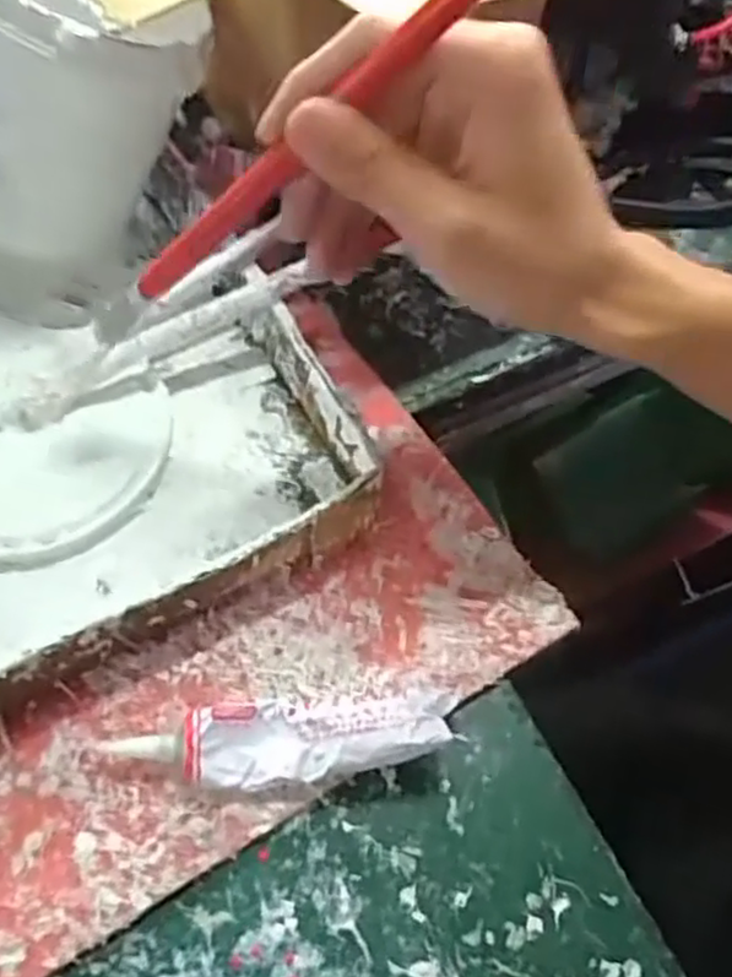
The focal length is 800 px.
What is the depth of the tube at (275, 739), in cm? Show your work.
Edge pixels: (96, 753), (449, 723)
Actual size ≈ 13.3 cm
Apparent size = √((449 - 96)² + (753 - 723)²) = 354 px
Depth = focal length × actual size / apparent size = 800 × 13.3 / 354 = 30.1 cm
